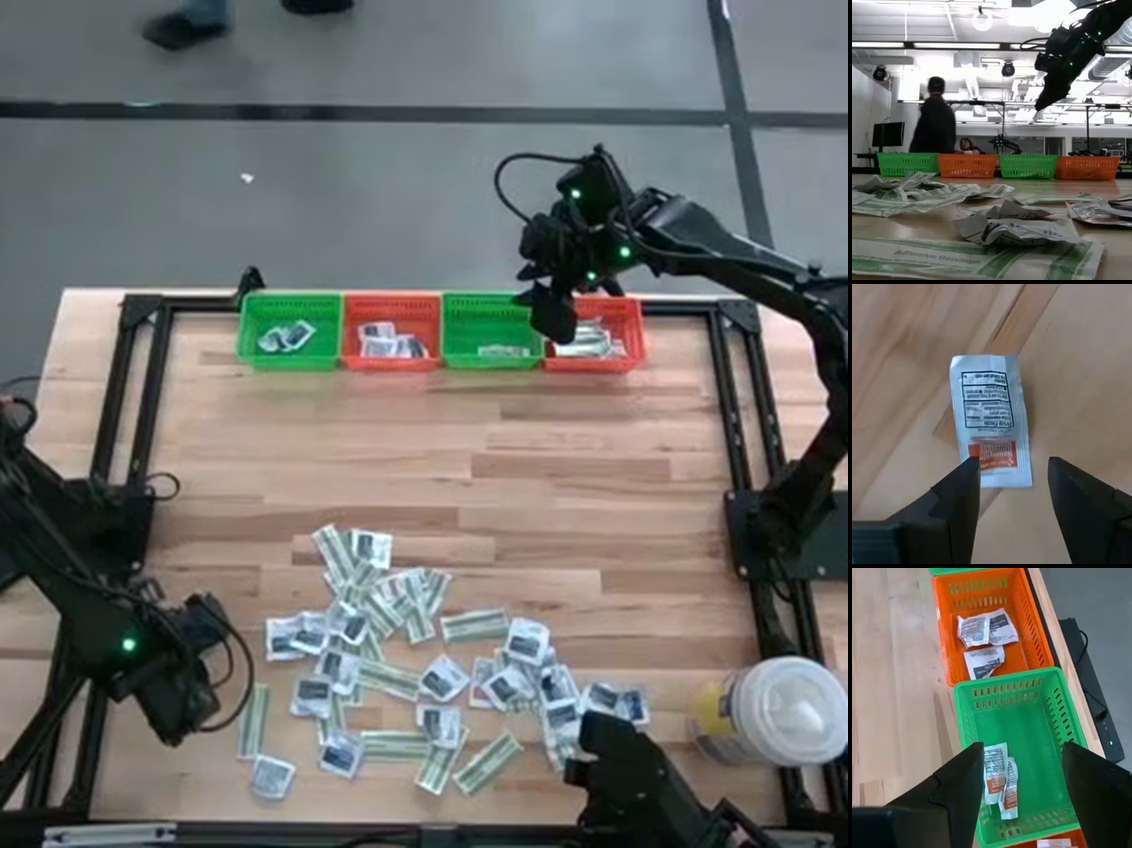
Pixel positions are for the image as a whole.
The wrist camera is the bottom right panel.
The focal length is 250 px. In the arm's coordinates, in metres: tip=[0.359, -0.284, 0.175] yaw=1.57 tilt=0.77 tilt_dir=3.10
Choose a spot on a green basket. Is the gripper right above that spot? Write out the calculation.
Green basket: pixel (1018, 743)
Going straight down, the gripper lands at: (1006, 789)
Offset right in the image ≈ 0.014 m
Offset up in the image ≈ 0.052 m
Image right, in the arm's axes = (cos(yaw), sin(yaw)) = (cos(1.57), sin(1.57)) = (0.001, 1.000)
Image up, in the arm's axes = (-sin(yaw), cos(yaw)) = (-1.000, 0.001)
Move = offset right × image right + offset up × image up = 0.014 × (0.001, 1.000) + 0.052 × (-1.000, 0.001) = (-0.052, 0.014) m
Target = tip + move = (0.359, -0.284) + (-0.052, 0.014) = (0.307, -0.270) m
Length of the move = √((-0.052)² + 0.014²) = 0.054 m
Lined up (within 0.02 m)? 0.054 ≥ 0.02, so no
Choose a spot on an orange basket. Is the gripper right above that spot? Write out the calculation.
Orange basket: pixel (1022, 655)
Going straight down, the gripper lands at: (1006, 789)
Offset right in the image ≈ 0.020 m
Offset up in the image ≈ 0.167 m
Image right, in the arm's axes = (cos(yaw), sin(yaw)) = (cos(1.57), sin(1.57)) = (0.001, 1.000)
Image up, in the arm's axes = (-sin(yaw), cos(yaw)) = (-1.000, 0.001)
Move = offset right × image right + offset up × image up = 0.020 × (0.001, 1.000) + 0.167 × (-1.000, 0.001) = (-0.167, 0.020) m
Target = tip + move = (0.359, -0.284) + (-0.167, 0.020) = (0.192, -0.264) m
Length of the move = √((-0.167)² + 0.020²) = 0.168 m
Lined up (within 0.02 m)? 0.168 ≥ 0.02, so no
